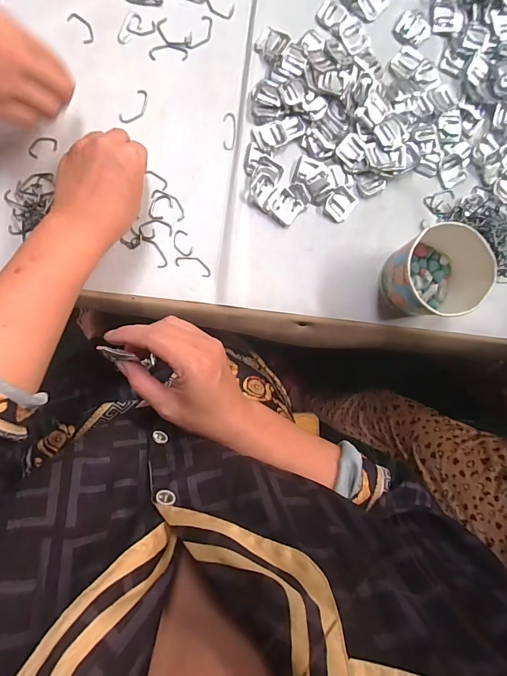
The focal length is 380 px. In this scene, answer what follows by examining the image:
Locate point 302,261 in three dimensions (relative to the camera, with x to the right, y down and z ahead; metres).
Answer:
(0.056, -0.087, 0.435)

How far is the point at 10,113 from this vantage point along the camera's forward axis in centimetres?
31.8

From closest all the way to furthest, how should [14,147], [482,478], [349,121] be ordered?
[14,147]
[349,121]
[482,478]

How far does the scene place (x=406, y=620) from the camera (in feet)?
0.612

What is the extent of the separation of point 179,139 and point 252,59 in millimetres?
122

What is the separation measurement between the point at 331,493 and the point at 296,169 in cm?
33.8

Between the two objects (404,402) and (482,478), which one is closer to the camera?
(482,478)

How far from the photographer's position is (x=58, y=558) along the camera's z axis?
0.706 ft

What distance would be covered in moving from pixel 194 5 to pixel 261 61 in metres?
0.093

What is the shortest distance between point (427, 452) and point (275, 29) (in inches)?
26.62

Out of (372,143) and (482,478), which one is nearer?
(372,143)

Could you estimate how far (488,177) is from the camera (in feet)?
1.493

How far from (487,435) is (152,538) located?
66.1 centimetres

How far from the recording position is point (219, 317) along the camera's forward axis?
419 millimetres

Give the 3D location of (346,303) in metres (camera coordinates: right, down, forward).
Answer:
(0.108, -0.040, 0.441)

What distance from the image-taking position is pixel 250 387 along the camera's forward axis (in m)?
0.489

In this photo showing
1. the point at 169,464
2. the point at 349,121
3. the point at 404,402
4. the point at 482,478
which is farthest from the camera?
the point at 404,402

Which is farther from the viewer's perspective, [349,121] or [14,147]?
[349,121]

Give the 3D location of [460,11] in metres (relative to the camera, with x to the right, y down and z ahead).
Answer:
(0.244, -0.385, 0.449)

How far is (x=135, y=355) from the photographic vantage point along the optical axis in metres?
0.302

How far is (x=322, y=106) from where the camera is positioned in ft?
1.383

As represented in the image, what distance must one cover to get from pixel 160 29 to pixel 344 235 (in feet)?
0.983

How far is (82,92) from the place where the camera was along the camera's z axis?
402 mm
